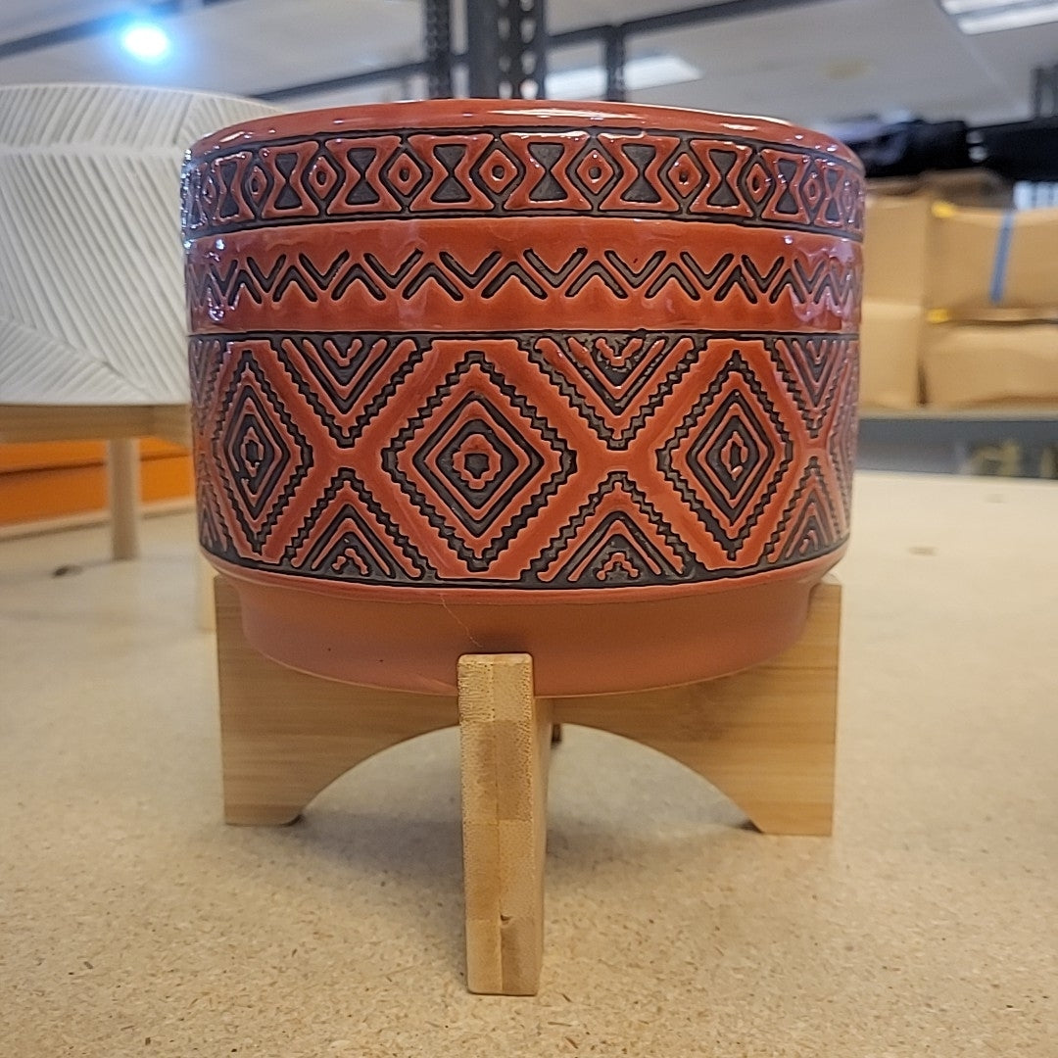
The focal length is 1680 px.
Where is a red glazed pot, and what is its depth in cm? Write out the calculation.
Position in the image: (523, 386)
Edges: (195, 375), (856, 392)
Apparent span = √((856 − 195)² + (392 − 375)²) = 661 px
Real span ≈ 17.6 cm
Distance from the camera = focal length × real span / apparent span = 1680 × 17.6 / 661 = 44.7 cm
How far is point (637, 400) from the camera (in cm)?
44.1
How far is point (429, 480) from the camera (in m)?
0.444
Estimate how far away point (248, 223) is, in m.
0.461
